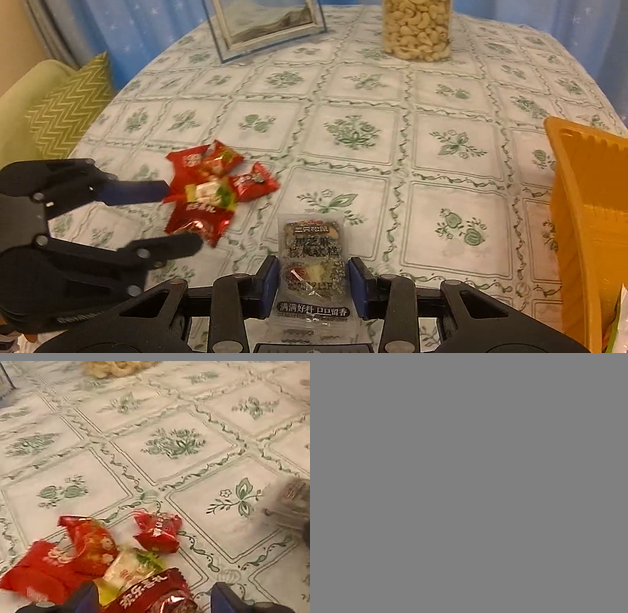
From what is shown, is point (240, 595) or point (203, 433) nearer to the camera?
point (240, 595)

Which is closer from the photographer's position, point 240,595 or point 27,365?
point 240,595

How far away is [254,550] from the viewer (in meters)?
0.211

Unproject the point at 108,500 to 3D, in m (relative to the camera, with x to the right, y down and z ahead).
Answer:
(-0.034, 0.010, 0.257)

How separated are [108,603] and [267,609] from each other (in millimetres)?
107

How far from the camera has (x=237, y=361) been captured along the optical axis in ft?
1.399

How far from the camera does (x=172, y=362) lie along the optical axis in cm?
44.3

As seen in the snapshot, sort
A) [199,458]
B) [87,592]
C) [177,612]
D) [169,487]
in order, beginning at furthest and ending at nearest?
1. [199,458]
2. [169,487]
3. [177,612]
4. [87,592]

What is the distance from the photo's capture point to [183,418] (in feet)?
1.090

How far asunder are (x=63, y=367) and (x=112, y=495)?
0.299 metres

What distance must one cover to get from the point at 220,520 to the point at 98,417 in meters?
0.177

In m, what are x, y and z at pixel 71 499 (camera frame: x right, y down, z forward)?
(-0.062, 0.009, 0.263)

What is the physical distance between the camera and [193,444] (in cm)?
30.0

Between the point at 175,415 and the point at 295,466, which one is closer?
the point at 295,466

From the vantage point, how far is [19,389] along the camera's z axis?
443 mm

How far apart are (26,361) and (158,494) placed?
0.410m

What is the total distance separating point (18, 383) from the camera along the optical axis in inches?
18.09

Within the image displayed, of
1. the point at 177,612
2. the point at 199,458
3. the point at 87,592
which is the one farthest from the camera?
the point at 199,458

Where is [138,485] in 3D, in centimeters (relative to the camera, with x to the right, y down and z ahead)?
(-1.2, -0.1, 26.7)

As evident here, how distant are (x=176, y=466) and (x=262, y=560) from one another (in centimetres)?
10.6

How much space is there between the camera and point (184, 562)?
0.210m

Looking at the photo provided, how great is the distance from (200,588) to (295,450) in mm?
152

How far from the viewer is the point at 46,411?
0.377 m
